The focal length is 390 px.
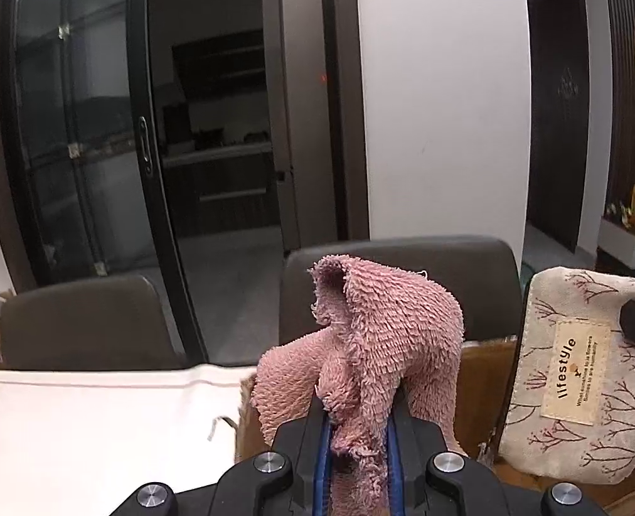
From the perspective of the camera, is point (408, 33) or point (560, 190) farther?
point (560, 190)

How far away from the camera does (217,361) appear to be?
5.432 ft

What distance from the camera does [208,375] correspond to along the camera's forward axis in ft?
1.558

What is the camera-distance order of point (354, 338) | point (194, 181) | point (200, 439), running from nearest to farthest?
point (354, 338) → point (200, 439) → point (194, 181)

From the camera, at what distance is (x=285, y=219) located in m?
1.550

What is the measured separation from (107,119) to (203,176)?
190.3 cm

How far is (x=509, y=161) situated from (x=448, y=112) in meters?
0.277

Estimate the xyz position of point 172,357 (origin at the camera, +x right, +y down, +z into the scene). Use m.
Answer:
(-0.215, 0.141, 0.527)

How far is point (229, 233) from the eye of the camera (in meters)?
3.265

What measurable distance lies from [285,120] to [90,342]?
3.571 ft

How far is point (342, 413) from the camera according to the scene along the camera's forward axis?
0.294ft

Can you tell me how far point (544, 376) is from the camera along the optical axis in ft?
0.468

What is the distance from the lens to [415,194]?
1235 mm

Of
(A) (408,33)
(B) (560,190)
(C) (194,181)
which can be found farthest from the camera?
(C) (194,181)

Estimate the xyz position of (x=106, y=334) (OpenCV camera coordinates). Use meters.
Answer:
(-0.331, 0.111, 0.528)

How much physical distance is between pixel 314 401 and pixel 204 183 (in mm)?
3246

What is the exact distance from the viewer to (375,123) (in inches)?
45.30

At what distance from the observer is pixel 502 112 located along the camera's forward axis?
3.670ft

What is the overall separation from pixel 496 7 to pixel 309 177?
0.916 m

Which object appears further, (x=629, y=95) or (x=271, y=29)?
(x=629, y=95)

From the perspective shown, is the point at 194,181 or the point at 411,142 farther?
the point at 194,181

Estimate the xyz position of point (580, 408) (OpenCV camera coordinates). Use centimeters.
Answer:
(10.7, 6.1, 12.3)
